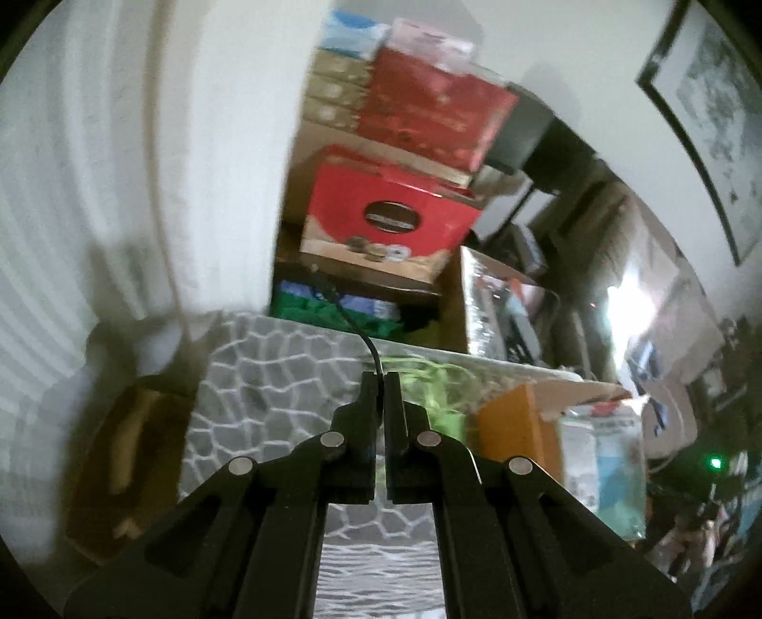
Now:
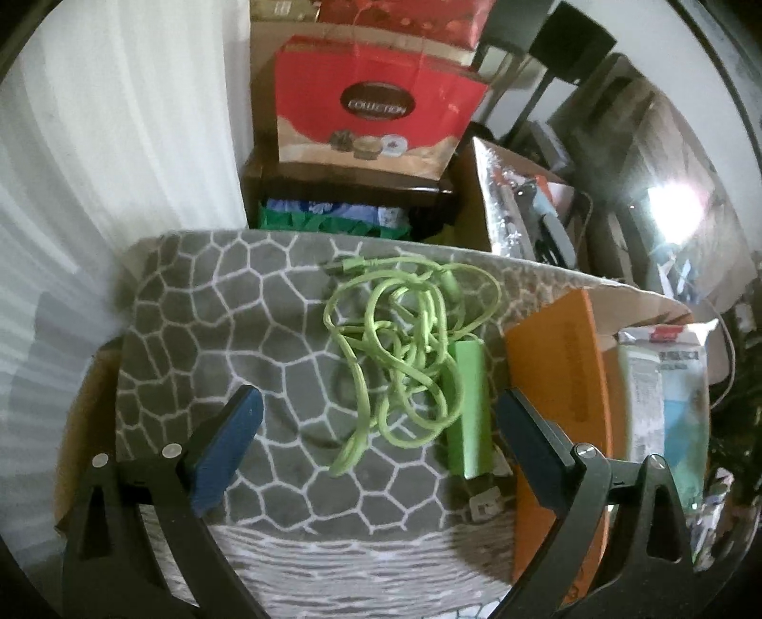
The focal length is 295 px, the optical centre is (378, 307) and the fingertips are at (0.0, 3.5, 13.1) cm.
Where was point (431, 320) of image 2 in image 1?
[430, 402]
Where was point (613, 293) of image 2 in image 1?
[557, 384]
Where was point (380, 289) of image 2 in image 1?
[403, 381]
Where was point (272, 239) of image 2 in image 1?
[324, 335]
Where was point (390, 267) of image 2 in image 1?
[404, 364]
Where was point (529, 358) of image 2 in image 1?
[493, 428]
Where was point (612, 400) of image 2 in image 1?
[550, 454]
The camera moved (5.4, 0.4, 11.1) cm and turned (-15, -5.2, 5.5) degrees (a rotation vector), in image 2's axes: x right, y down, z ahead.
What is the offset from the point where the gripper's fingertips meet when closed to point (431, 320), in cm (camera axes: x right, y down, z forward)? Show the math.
Same point in image 1: (430, 402)
Lens distortion: too large to triangulate
Depth by eye ≈ 18.6 cm
Right of the camera = (x - centre x) · depth / focal length = (431 - 378) · 18.6 / 295 = 3.3 cm
Down from the camera = (y - centre y) · depth / focal length = (320 - 307) · 18.6 / 295 = 0.8 cm
Offset = (right, down, depth) - fingertips = (3.3, 0.8, 18.6) - (0.0, 3.5, 13.1) = (3.3, -2.7, 5.5) cm
Is that point where the fingertips would close? no
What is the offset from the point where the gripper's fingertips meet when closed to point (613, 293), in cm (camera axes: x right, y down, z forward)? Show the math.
Same point in image 1: (557, 384)
Lens distortion: too large to triangulate
Depth by eye ≈ 17.4 cm
Right of the camera ≈ 18.2 cm
Down from the camera ≈ -1.1 cm
Offset = (right, down, depth) - fingertips = (18.2, -1.1, 17.4) - (0.0, 3.5, 13.1) = (18.2, -4.6, 4.3) cm
Is that point where the fingertips would close? no
